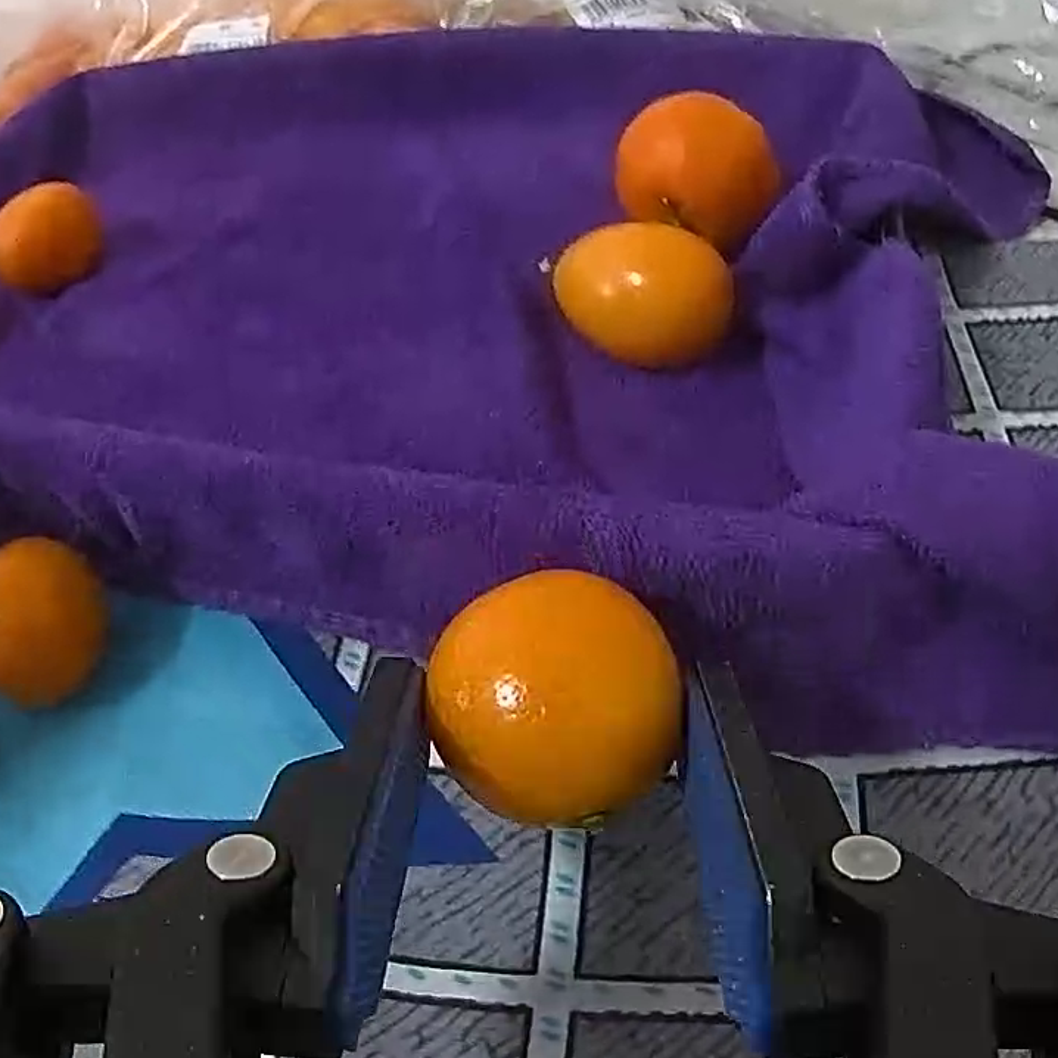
Q: What would you say the width of the small orange near column 554, row 685 is, in centimeters? A rough figure will do. Answer in a sentence.
A: It's about 3 centimetres across.
Q: Ranking the purple towel near column 317, row 400 and the small orange near column 554, row 685 by distance from the camera, which comes out farther? Answer in a sentence.
A: The purple towel is the farther one.
